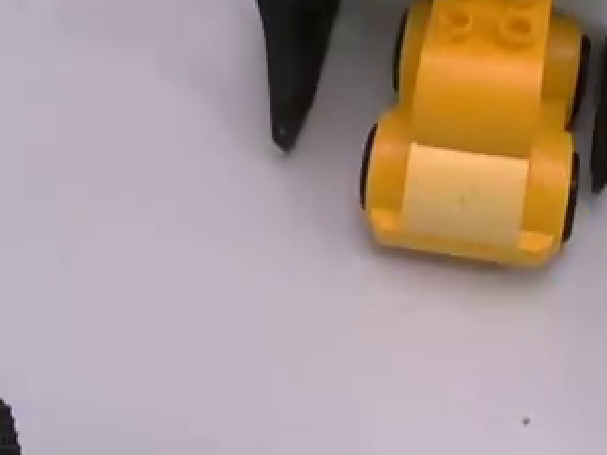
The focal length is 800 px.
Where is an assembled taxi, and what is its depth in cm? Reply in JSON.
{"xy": [479, 111], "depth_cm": 20.6}
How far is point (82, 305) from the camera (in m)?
0.23
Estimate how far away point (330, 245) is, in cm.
23.7
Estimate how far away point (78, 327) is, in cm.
22.2
